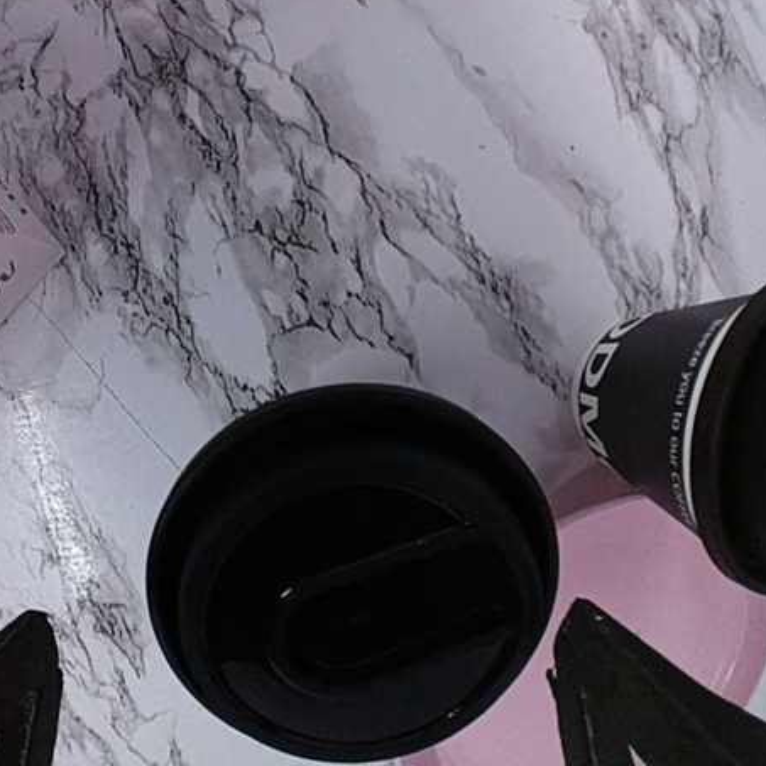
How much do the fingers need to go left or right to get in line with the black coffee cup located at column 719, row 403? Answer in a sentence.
In the left-right direction, the black coffee cup located at column 719, row 403 is displaced from the claw by 3.9 in right.
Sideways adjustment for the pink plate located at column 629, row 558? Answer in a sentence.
Taken left-right from the claw, the pink plate located at column 629, row 558 is located 5.7 in right.
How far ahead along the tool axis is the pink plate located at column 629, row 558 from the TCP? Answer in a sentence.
In the gripper's forward direction, the gap from the tips to the pink plate located at column 629, row 558 measures 3.8 in.
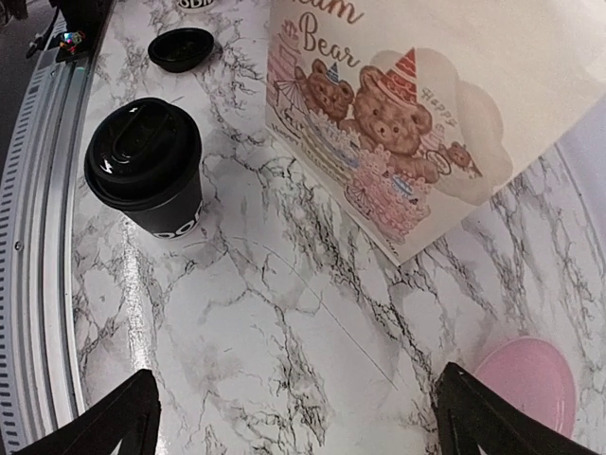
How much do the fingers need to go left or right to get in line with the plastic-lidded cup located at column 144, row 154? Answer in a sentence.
In the left-right direction, the plastic-lidded cup located at column 144, row 154 is displaced from the claw by 3.9 in left.
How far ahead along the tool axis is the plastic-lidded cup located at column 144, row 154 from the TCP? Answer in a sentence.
In the gripper's forward direction, the gap from the tips to the plastic-lidded cup located at column 144, row 154 measures 5.3 in.
